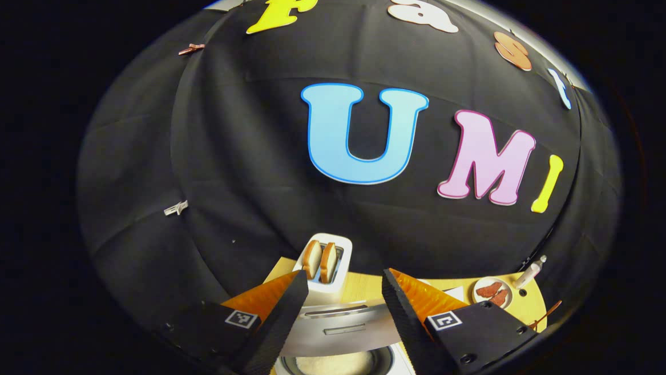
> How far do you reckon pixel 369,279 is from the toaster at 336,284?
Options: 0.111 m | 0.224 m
0.224 m
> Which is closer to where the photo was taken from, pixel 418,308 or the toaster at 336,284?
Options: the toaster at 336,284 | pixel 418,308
pixel 418,308
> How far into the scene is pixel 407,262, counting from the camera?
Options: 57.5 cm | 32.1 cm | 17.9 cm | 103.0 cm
57.5 cm
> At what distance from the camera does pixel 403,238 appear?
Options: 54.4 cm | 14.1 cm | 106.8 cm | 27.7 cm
54.4 cm
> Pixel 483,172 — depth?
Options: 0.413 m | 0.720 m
0.413 m
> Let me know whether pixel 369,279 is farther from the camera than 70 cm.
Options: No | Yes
No
